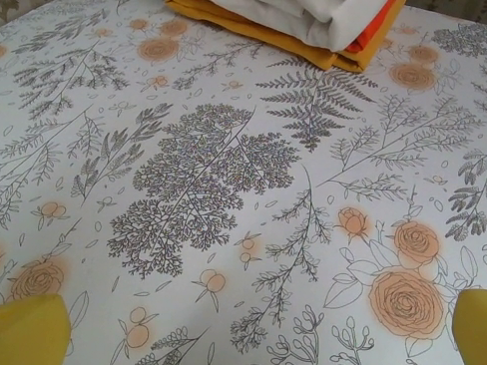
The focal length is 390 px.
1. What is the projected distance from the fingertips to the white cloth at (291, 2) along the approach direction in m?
It's 0.280 m.
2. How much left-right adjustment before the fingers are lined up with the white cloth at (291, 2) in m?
Just about 0.029 m right.
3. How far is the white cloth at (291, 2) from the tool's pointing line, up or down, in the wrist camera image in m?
Move 0.055 m up.
